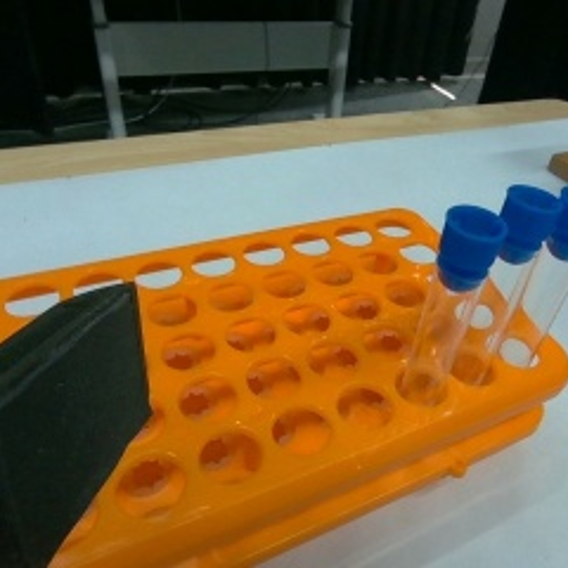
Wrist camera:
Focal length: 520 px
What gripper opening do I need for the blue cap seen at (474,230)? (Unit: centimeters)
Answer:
around 1.4 cm
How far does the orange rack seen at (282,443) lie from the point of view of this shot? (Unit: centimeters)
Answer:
around 16.2 cm
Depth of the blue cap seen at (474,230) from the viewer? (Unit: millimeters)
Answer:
around 137 mm
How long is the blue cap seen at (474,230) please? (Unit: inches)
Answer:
around 0.9 in
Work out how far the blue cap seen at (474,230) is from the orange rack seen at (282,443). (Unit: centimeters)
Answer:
around 8.8 cm
